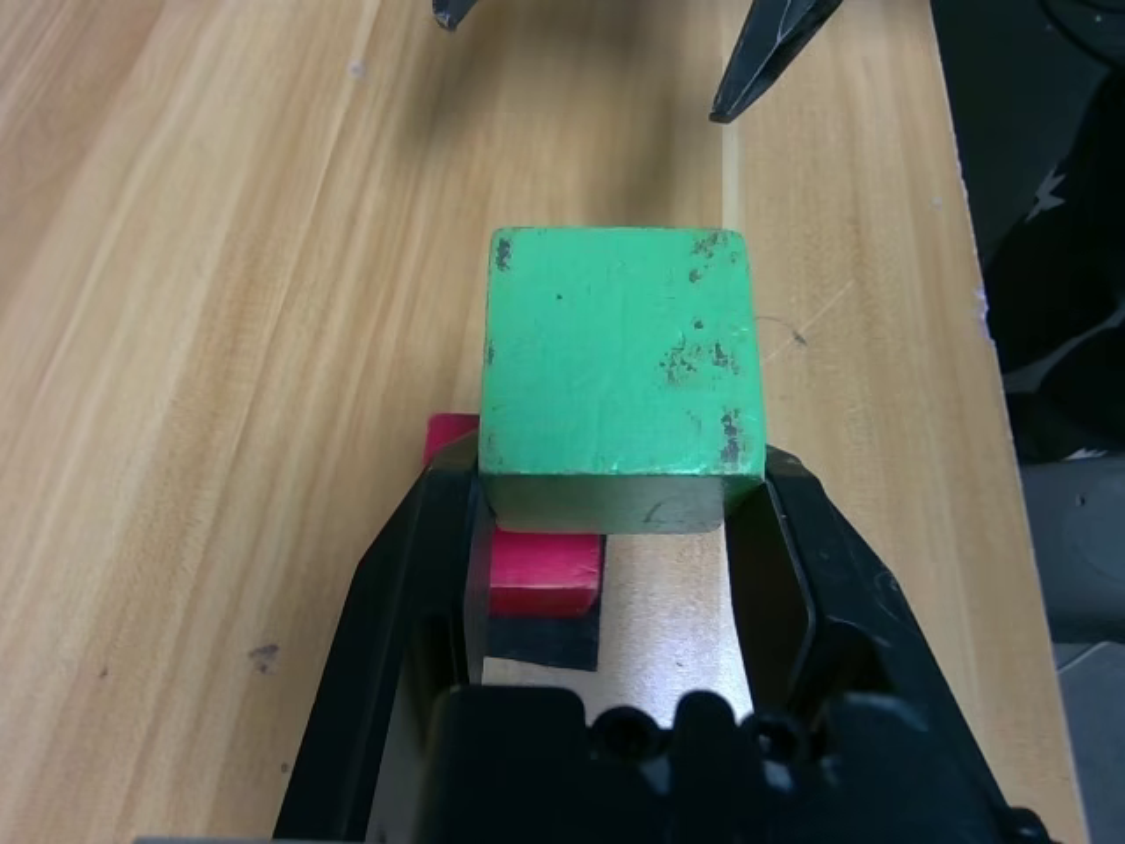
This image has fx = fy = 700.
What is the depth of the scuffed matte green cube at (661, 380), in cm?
9.5
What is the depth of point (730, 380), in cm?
9.4
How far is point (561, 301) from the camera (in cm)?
9.8
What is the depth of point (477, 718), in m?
0.061
